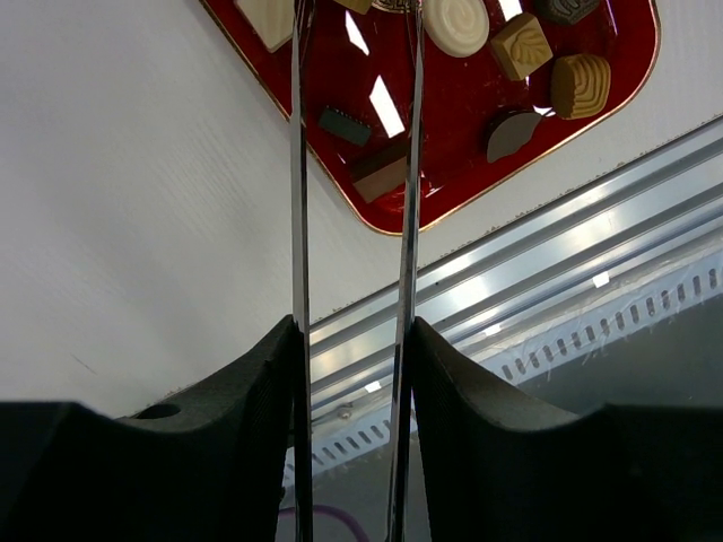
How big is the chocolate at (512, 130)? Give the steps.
Actual size ≈ 2.9 cm
Opposite edges: (487, 152), (533, 112)
Apparent size = sqrt((533 - 487)^2 + (152 - 112)^2) = 61 px
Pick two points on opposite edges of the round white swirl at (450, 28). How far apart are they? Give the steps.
Actual size ≈ 2.8 cm
Opposite edges: (426, 28), (488, 28)
Apparent size = 488 - 426 = 62 px
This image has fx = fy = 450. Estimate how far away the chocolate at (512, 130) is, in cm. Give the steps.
Distance = focal length * actual size / apparent size = 450 * 2.9 / 61 = 21.4 cm
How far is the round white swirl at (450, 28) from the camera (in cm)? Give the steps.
Distance = focal length * actual size / apparent size = 450 * 2.8 / 62 = 20.3 cm
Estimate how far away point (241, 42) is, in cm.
19.0
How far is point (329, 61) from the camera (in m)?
0.21
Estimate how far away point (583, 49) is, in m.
0.22
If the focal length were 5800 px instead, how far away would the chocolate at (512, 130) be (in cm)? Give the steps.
Distance = focal length * actual size / apparent size = 5800 * 2.9 / 61 = 275.7 cm
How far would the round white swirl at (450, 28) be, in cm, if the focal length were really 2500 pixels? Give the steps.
Distance = focal length * actual size / apparent size = 2500 * 2.8 / 62 = 112.9 cm
